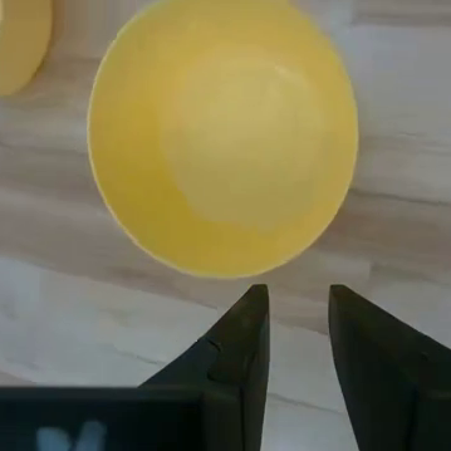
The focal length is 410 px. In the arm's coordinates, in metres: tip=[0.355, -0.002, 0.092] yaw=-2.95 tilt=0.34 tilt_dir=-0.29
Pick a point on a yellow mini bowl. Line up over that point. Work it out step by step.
Yellow mini bowl: pixel (222, 133)
Spot straight below the gripper: (340, 224)
Offset right in the picture ≈ -0.063 m
Offset up in the picture ≈ 0.045 m
Picture right, in the arm's axes = (cos(yaw), sin(yaw)) = (cos(-2.95), sin(-2.95)) = (-0.982, -0.190)
Picture up, in the arm's axes = (-sin(yaw), cos(yaw)) = (0.190, -0.982)
Move = offset right × picture right + offset up × picture up = -0.063 × (-0.982, -0.190) + 0.045 × (0.190, -0.982) = (0.070, -0.032) m
Target = tip + move = (0.355, -0.002) + (0.070, -0.032) = (0.425, -0.034) m
Length of the move = √(0.070² + (-0.032)²) = 0.077 m
Lined up to begin with (within 0.02 m)? 0.077 ≥ 0.02, so no
